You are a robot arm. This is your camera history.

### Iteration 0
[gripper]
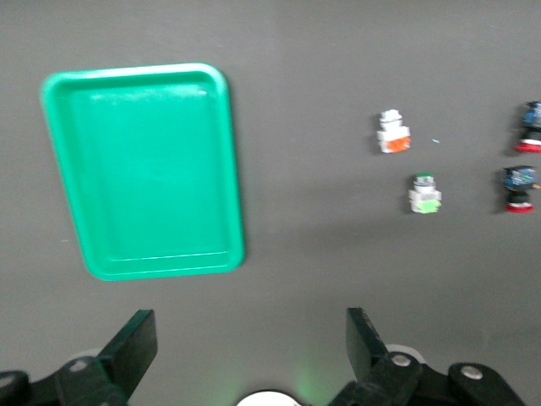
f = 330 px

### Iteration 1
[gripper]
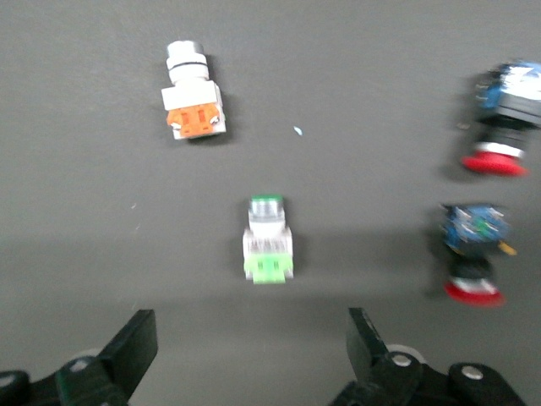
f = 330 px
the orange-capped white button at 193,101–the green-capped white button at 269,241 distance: 0.112 metres
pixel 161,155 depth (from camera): 0.259 metres
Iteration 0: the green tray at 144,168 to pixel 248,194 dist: 0.175 metres
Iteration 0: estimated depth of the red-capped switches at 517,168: 0.536 metres
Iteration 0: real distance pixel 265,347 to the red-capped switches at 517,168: 0.549 metres
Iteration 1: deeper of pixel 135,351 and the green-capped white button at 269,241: the green-capped white button at 269,241
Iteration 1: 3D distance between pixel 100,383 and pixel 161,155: 0.192 metres
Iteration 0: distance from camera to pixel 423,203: 0.535 metres
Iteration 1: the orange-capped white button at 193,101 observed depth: 0.224 metres
